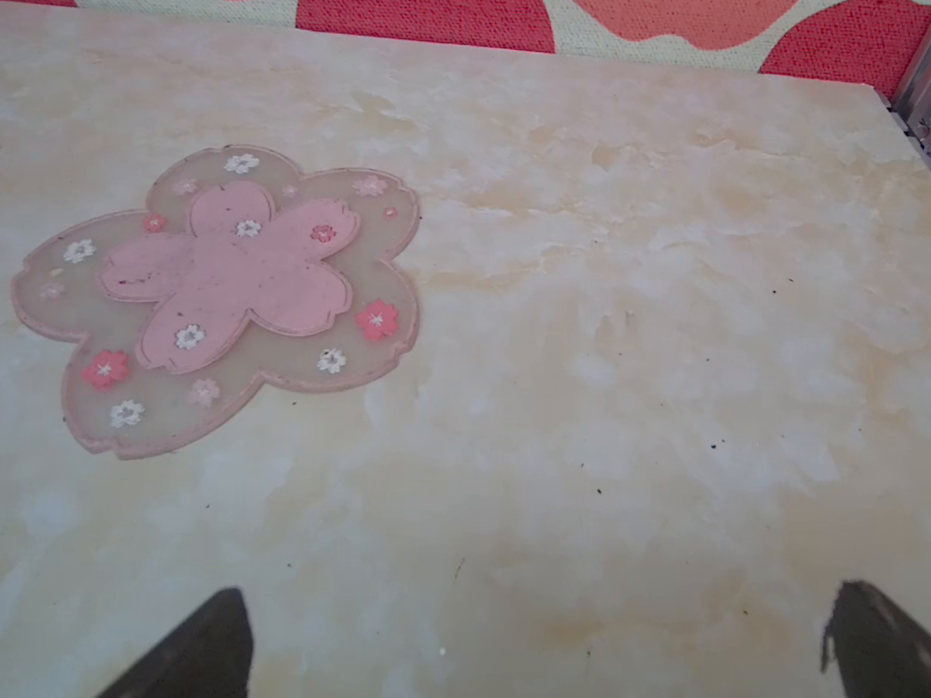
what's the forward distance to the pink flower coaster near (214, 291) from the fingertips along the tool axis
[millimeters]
Something like 148 millimeters.
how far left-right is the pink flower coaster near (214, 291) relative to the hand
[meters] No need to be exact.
From here, 0.13 meters left.
